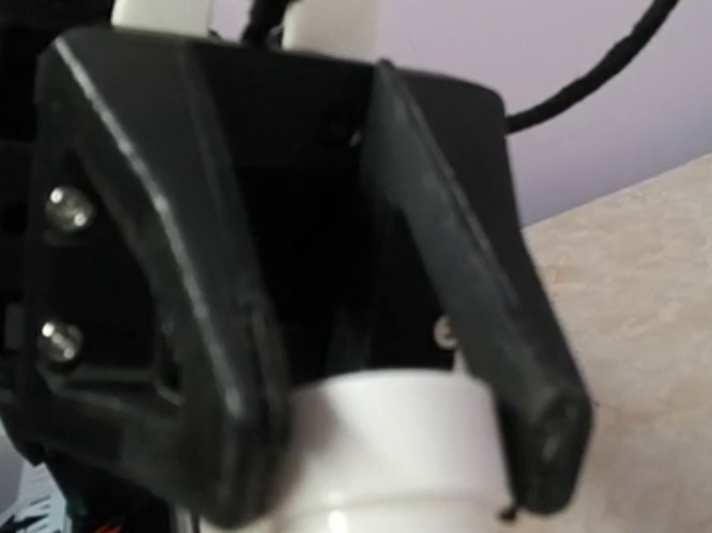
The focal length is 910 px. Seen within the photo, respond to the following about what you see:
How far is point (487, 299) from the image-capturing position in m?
0.110

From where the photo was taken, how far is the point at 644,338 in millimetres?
585

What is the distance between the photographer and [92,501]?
1.845 ft

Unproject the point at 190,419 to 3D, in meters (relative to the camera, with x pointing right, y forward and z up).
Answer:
(-0.017, 0.091, -0.016)

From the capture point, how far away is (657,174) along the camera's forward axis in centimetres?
85.4

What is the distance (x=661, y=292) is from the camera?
628 mm

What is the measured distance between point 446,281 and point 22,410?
0.230ft

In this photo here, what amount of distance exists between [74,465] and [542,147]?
491 millimetres

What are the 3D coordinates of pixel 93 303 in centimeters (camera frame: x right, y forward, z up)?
(-3.9, 13.3, -0.6)

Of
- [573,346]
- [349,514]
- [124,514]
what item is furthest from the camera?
[573,346]

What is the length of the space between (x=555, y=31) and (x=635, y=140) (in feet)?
0.456

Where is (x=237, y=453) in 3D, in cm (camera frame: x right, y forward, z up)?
(-1.1, 8.2, -1.7)

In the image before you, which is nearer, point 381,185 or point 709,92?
point 381,185

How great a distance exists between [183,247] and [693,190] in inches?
28.30

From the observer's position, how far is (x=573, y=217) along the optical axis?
770 millimetres

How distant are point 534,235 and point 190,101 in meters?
0.668

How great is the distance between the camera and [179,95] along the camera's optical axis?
0.120 m

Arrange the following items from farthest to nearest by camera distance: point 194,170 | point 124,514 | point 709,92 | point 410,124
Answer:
point 709,92
point 124,514
point 410,124
point 194,170

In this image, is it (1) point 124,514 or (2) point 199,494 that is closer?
(2) point 199,494

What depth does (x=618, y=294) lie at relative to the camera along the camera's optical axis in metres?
0.642

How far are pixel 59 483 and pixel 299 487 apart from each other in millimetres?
523

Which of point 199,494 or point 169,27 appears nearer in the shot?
point 199,494

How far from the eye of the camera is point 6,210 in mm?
150
